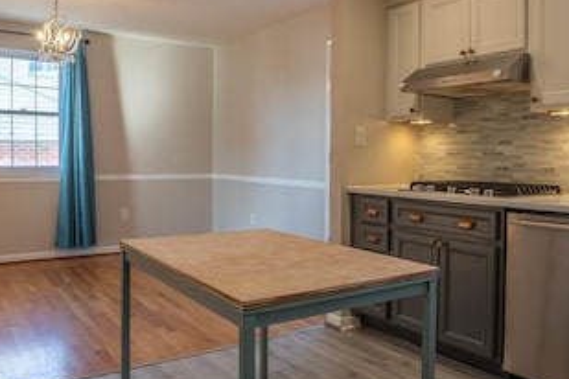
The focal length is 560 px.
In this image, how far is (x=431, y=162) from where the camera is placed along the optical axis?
144 inches

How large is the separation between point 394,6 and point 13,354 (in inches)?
119

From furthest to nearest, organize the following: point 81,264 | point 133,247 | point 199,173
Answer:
point 199,173, point 81,264, point 133,247

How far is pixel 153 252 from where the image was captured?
2069 mm

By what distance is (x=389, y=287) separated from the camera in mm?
1641

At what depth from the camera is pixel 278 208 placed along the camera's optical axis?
5708mm

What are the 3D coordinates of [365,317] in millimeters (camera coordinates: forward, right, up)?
(3514, 524, -807)

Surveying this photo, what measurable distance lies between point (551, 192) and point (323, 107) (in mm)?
2527

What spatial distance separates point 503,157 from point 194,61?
4.48 meters

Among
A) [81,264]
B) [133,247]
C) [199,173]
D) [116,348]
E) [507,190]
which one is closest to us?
[133,247]

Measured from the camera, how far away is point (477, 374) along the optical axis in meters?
2.71

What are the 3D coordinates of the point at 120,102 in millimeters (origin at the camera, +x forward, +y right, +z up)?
(6371, -1754, 964)

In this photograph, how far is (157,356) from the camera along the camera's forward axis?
3.18 metres

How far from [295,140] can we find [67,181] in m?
2.40

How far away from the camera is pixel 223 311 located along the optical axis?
1510 mm

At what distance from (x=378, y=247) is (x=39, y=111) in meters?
4.21

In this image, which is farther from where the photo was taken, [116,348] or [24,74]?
[24,74]

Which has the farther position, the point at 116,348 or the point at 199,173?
the point at 199,173

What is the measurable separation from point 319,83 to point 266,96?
99 centimetres

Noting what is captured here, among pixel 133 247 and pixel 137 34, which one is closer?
pixel 133 247

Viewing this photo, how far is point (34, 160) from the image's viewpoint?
19.8 ft

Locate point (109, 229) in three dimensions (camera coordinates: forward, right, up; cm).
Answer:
(643, -188, -43)

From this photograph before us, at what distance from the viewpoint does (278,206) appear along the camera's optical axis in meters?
5.71
